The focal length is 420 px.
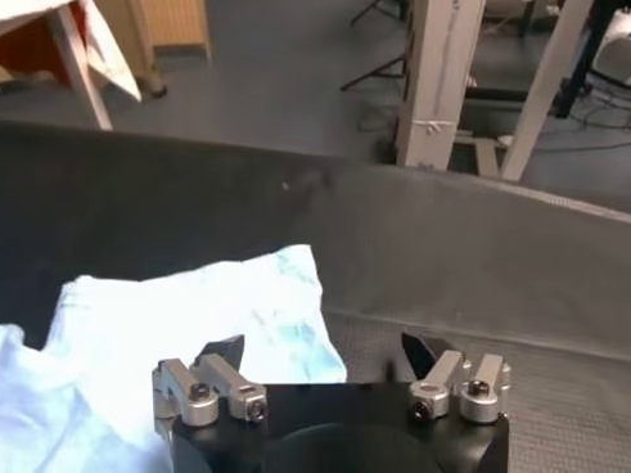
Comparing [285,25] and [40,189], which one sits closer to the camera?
[40,189]

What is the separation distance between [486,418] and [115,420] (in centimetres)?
17.0

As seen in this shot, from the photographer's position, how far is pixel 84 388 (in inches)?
8.40

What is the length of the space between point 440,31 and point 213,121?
1333 millimetres

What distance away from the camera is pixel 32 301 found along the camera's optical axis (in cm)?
25.9

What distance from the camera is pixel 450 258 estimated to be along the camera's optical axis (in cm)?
28.3

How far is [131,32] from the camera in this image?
1.923 metres

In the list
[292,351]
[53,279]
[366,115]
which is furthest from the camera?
[366,115]

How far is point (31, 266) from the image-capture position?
11.01 inches

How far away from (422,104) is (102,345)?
0.962m

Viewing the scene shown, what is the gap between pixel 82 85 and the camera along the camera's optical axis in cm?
99.0

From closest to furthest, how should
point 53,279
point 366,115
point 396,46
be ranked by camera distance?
1. point 53,279
2. point 366,115
3. point 396,46

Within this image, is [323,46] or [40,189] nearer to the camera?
[40,189]

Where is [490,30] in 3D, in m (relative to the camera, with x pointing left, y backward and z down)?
(-1.120, -2.747, -1.322)

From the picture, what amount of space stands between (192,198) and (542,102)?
3.777 feet

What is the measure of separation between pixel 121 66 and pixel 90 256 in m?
0.920

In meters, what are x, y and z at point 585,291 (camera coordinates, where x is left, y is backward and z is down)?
(-0.167, -0.264, 0.034)

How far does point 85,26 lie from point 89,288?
95.5 centimetres

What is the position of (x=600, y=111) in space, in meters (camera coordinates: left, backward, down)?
(-1.331, -2.003, -0.584)

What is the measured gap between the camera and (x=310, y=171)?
35.0 cm

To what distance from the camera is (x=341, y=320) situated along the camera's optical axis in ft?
0.820

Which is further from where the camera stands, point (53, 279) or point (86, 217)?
point (86, 217)

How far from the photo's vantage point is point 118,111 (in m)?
2.097
